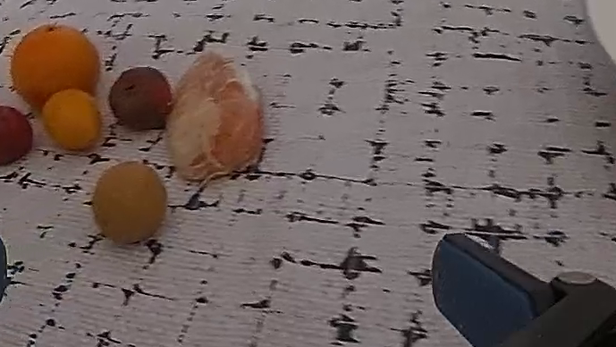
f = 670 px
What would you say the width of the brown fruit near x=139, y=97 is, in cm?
The brown fruit near x=139, y=97: about 2.7 centimetres.

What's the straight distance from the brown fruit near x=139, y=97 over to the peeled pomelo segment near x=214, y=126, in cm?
Around 4.1 centimetres, point to point.

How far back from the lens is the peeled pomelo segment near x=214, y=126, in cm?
Estimated at 24.4 centimetres.

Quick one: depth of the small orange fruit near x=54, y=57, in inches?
About 11.2 inches.

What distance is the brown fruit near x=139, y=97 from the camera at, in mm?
Somewhere near 270 millimetres.

